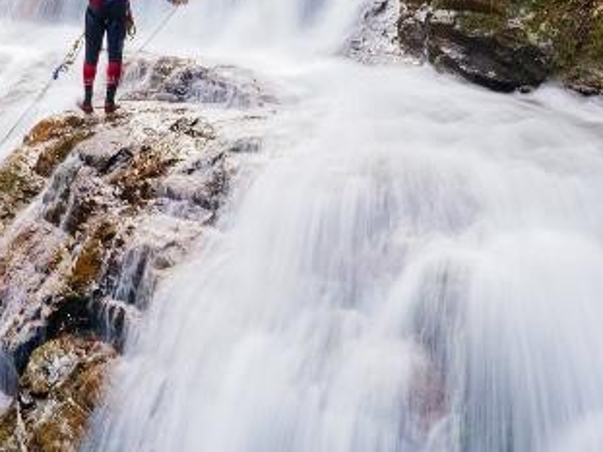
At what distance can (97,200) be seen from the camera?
507cm

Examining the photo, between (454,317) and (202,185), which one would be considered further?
(202,185)

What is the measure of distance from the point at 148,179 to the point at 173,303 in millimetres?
1072

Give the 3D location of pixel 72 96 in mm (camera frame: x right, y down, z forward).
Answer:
(-2302, -1317, 7379)

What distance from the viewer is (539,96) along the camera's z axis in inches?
250

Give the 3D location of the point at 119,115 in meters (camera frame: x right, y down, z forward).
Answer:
(-1.51, -0.92, 6.08)

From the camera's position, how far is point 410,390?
3.86m

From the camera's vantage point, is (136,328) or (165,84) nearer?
(136,328)

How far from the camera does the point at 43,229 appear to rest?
519 centimetres

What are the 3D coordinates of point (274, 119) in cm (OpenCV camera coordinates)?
(-22, -88, 600)

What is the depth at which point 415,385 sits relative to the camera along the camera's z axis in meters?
3.87

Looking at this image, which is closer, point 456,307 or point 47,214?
point 456,307

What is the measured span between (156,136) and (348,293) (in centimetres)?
203

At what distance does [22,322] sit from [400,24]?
4782 millimetres

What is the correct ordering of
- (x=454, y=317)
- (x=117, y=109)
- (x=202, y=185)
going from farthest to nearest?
(x=117, y=109)
(x=202, y=185)
(x=454, y=317)

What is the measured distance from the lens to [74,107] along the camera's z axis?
6927mm

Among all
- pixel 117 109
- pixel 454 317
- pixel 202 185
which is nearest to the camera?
pixel 454 317

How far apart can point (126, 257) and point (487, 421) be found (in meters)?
2.28

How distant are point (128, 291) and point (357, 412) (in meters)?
1.57

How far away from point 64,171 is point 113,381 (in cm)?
188

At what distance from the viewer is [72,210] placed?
513 cm

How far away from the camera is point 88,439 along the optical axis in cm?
407

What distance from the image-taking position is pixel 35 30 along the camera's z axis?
9616 millimetres
